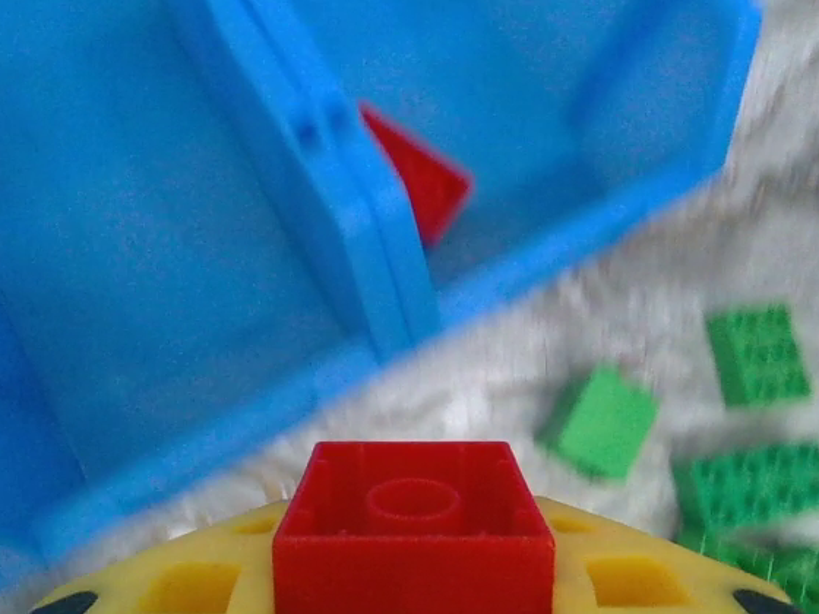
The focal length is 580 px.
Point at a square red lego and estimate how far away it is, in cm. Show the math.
Pixel: (413, 551)
Edges: (272, 554), (555, 554)
Span in the image = 555 - 272 = 283 px
Physical span ≈ 2.9 cm
Depth = focal length · physical span / span in the image = 580 · 2.9 / 283 = 5.9 cm
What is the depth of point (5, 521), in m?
0.18
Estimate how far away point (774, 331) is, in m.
0.27
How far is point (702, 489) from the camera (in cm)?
24.6
